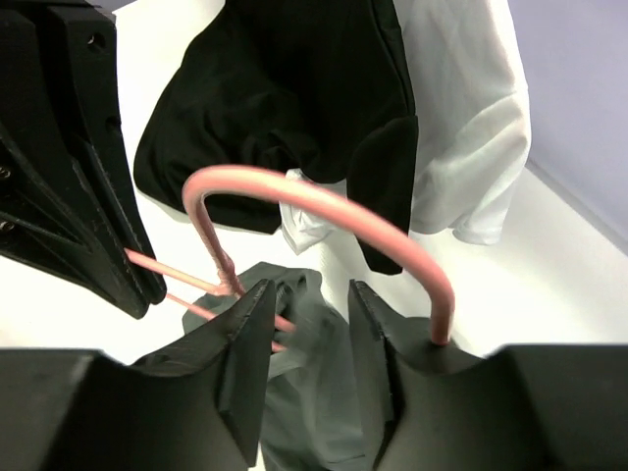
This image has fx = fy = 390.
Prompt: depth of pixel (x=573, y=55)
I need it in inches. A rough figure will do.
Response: Somewhere near 18 in.

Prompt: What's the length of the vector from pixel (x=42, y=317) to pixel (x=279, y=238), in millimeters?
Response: About 297 mm apart.

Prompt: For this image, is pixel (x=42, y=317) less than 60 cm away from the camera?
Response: yes

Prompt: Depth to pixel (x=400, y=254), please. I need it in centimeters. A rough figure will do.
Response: Depth: 7 cm.

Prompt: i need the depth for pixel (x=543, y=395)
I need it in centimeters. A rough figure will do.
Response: Close to 3 cm.

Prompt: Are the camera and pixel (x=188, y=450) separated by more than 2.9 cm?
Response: yes

